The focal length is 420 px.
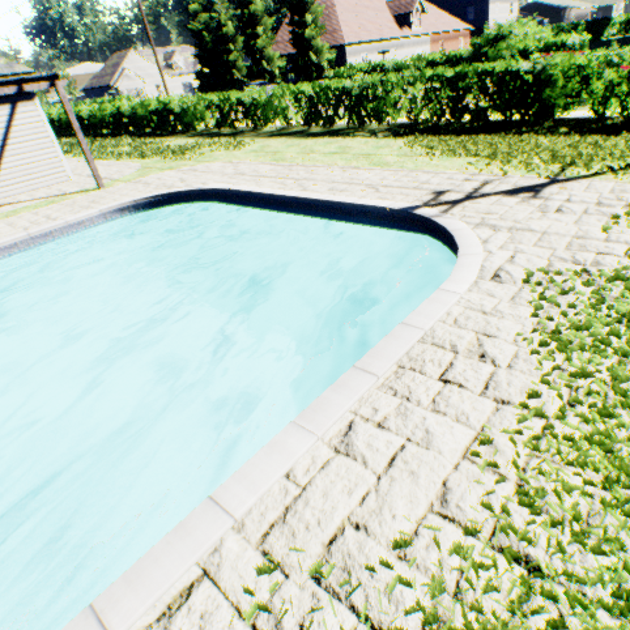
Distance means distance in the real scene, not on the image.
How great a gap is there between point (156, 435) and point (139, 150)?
16.4 metres

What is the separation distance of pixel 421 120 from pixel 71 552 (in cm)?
1571

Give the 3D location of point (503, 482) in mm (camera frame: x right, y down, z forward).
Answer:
(1275, 1126, 2739)

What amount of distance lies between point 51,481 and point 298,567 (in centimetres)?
635

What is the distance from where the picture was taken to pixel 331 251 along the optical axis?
9.57 metres

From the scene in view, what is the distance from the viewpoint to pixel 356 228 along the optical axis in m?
8.68

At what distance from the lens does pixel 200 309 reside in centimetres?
1207

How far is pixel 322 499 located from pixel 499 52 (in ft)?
105

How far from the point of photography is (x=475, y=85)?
43.7 ft

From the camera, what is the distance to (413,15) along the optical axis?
44337 millimetres

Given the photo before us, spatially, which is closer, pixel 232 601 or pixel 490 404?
pixel 232 601

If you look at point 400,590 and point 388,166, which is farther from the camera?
point 388,166

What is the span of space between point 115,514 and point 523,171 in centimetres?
966

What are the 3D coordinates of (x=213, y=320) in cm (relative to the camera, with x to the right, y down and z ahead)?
(-264, 14, 1134)

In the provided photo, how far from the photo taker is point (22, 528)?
650cm

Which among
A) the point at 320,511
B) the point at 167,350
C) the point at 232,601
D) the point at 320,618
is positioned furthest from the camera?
the point at 167,350

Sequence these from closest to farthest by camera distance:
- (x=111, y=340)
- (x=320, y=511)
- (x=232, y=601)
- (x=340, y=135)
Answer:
(x=232, y=601) → (x=320, y=511) → (x=111, y=340) → (x=340, y=135)

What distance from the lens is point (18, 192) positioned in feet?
49.3

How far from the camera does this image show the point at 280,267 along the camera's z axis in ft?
36.9

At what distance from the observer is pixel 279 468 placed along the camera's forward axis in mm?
3156

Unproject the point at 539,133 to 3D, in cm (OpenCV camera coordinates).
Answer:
(614, -496, 1087)

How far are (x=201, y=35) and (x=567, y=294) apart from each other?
52.0 m

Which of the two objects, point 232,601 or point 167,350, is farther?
point 167,350
